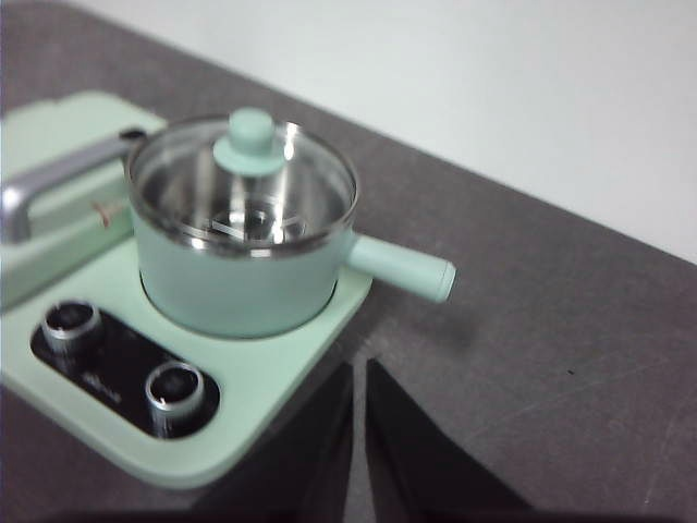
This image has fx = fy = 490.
[request] How far away from the fingertips is the small steamer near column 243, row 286?
[reply] About 0.203 metres
[request] How far must I translate sideways so my jaws align with the stubby rounded side handle?
[reply] 0.032 metres to the right
[request] What is the remaining forward travel for the fingers to reach the stubby rounded side handle?
[reply] About 0.221 metres
